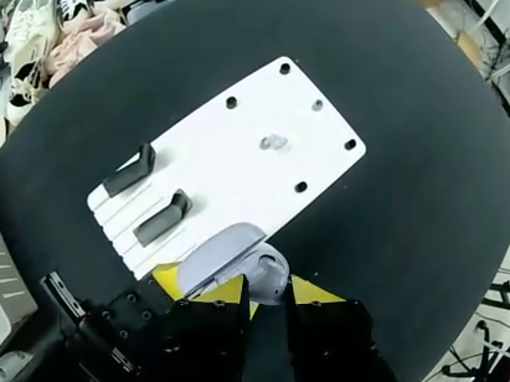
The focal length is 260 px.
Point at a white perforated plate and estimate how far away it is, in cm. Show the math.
Position in the image: (211, 158)
Edge pixels: (182, 121), (268, 235)
Size in the image = √((268 - 182)² + (235 - 121)²) = 143 px
Real size ≈ 15.6 cm
Distance from the camera = focal length · real size / size in the image = 260 · 15.6 / 143 = 28.4 cm
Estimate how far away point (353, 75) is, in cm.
32.9
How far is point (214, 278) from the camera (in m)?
0.12
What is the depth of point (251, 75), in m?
0.30
